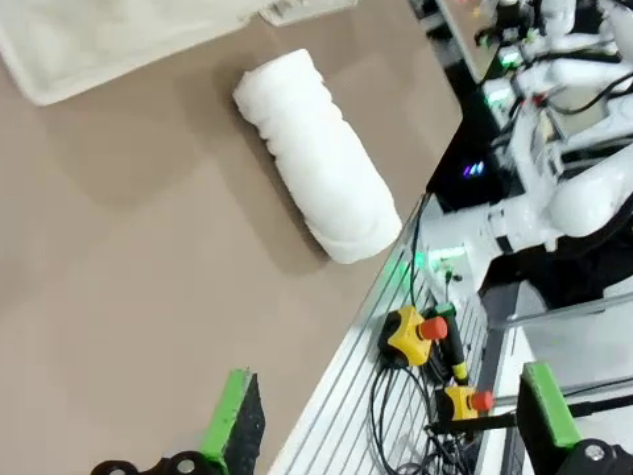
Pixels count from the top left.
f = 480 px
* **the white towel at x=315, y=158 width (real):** 0.082 metres
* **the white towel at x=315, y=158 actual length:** 0.204 metres
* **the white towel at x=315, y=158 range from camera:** 0.418 metres
